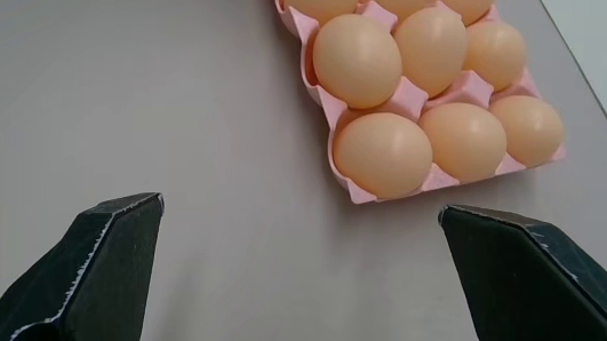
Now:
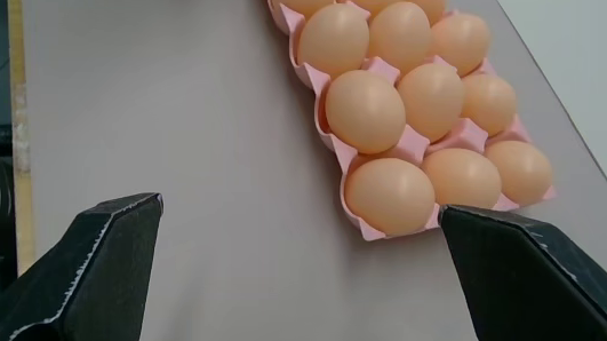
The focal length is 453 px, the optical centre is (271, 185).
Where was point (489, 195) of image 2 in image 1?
[493, 155]
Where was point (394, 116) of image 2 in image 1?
[389, 66]
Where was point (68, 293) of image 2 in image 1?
on the gripper
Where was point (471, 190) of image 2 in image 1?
[473, 149]
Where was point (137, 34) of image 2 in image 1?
out of view
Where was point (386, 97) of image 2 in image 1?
[380, 45]
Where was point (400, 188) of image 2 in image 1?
[394, 146]
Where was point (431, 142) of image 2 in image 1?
[430, 97]
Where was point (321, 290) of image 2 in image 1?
[307, 258]
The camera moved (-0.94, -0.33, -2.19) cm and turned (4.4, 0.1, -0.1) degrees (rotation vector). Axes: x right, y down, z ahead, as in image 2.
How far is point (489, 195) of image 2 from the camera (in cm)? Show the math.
Same point in image 1: (493, 155)
Lens distortion: small
With the camera's turn undone = (493, 155) rotated by (-4.4, -0.1, 0.1) degrees = (492, 190)
Parallax in y = 190 - 195 = -5 px, too small to triangulate
Depth ~ 24.0 cm
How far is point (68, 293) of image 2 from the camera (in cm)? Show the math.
Same point in image 1: it moves with the camera, so can't triangulate
Depth ~ 5.9 cm
